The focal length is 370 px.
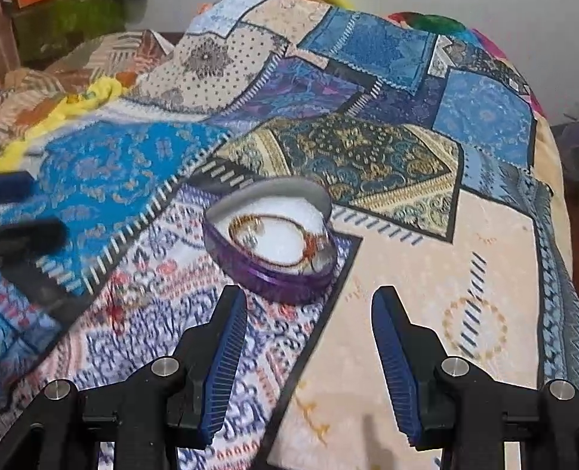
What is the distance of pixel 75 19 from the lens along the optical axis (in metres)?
1.216

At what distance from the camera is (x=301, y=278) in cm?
23.8

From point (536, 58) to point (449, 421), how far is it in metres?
1.673

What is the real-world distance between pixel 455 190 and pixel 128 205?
316 mm

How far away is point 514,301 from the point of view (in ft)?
0.838

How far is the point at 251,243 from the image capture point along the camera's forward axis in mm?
257

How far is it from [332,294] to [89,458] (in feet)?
0.708

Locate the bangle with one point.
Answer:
(277, 235)

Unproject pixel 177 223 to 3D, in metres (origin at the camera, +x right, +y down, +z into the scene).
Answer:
(-0.095, -0.009, 0.303)

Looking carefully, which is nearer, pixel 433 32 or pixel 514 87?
pixel 514 87

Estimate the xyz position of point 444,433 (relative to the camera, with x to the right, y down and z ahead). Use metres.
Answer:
(0.031, 0.041, 0.062)

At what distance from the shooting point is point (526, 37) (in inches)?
44.02

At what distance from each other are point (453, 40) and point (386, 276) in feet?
2.132

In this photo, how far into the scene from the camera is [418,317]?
249 millimetres

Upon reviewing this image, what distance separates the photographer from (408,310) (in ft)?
0.831

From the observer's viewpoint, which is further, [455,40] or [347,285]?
[455,40]

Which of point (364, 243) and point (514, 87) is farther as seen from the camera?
point (514, 87)

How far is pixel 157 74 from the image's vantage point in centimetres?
63.2
